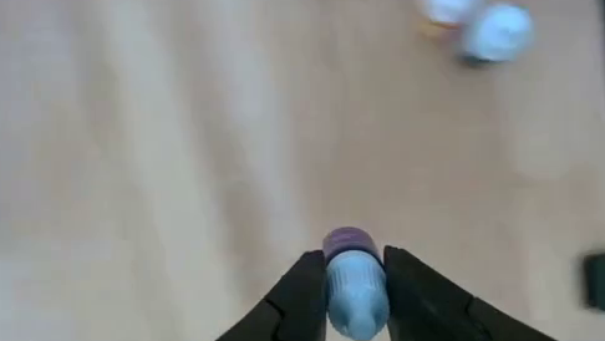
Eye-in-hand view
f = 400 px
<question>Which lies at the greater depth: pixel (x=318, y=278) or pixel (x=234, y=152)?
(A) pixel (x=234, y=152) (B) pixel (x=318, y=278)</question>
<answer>A</answer>
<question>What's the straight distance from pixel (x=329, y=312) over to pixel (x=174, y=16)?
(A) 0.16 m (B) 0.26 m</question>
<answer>A</answer>
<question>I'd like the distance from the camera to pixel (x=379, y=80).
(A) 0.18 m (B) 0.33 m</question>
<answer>A</answer>
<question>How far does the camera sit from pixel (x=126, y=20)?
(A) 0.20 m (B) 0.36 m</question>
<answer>A</answer>
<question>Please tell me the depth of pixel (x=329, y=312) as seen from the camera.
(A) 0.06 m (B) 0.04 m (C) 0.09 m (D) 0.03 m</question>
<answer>C</answer>
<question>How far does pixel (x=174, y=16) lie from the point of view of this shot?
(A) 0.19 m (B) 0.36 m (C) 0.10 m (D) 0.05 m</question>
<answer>A</answer>
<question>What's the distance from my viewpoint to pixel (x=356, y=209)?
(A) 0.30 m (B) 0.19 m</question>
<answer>B</answer>
